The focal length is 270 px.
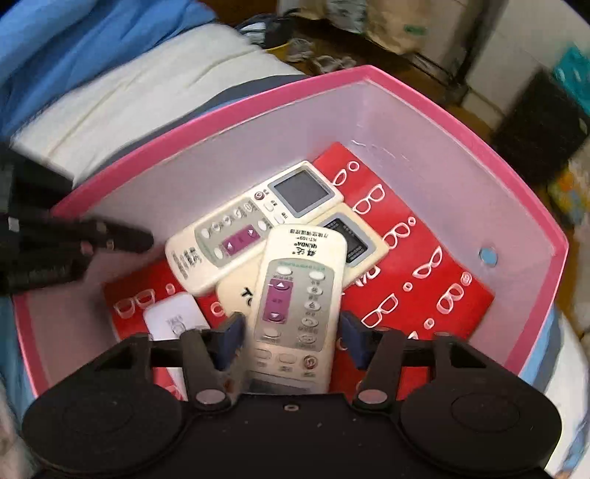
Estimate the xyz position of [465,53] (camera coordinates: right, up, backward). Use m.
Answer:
(0.871, 1.020, -0.867)

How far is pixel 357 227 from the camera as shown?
0.202 m

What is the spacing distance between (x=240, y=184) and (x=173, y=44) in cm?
43.8

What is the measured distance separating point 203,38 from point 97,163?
343 millimetres

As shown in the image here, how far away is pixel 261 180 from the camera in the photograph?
217 millimetres

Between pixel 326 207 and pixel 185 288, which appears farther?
pixel 326 207

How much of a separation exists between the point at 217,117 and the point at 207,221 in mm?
77

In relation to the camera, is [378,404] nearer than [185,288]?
Yes

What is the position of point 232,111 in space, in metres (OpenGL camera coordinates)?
(-0.036, 0.097, -0.161)

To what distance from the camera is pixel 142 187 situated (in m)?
0.154

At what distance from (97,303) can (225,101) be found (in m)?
0.293

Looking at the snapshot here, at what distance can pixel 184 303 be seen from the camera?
170 mm

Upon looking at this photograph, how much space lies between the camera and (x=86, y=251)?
4.80 inches

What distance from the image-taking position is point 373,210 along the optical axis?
211 millimetres

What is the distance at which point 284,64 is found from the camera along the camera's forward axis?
1.281 ft

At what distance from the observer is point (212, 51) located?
1.239 ft

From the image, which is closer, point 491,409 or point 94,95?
point 491,409
